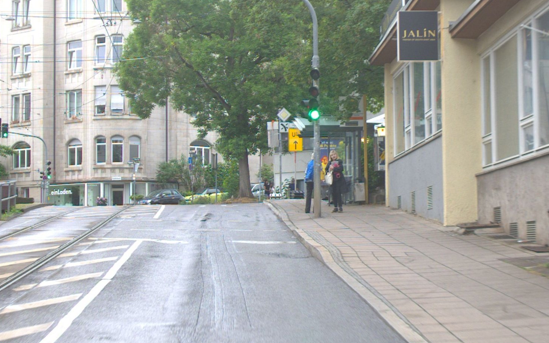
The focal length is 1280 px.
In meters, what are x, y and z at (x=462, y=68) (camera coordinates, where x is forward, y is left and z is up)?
(25.61, -3.74, 2.04)

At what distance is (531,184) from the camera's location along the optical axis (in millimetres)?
21673

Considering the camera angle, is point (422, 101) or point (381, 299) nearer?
point (381, 299)

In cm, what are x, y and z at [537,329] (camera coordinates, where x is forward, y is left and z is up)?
(1082, -221, -132)

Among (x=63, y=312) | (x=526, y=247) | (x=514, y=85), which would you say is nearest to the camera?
(x=63, y=312)

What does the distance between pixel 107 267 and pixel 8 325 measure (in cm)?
599

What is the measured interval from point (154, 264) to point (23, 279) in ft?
10.8

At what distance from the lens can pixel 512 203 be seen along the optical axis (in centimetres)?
2325

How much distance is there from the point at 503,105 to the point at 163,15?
46.7 meters

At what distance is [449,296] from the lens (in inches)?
540

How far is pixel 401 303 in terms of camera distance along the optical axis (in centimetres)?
1312

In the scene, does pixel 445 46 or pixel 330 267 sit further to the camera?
pixel 445 46

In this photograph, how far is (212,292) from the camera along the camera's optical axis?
14.2 m

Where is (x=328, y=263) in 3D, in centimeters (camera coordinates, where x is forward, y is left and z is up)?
(1881, -79, -134)

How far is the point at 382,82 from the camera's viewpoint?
37.0 metres

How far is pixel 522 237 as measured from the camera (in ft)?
72.8

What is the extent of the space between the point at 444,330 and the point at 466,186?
47.9 feet

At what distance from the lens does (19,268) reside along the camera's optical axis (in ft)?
55.0

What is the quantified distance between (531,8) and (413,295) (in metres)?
9.42

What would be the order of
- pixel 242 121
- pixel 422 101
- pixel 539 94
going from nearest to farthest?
pixel 539 94 → pixel 422 101 → pixel 242 121

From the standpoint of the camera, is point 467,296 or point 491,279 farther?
point 491,279

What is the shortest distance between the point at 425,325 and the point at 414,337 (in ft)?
2.18

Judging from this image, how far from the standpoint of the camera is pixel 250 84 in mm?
71898
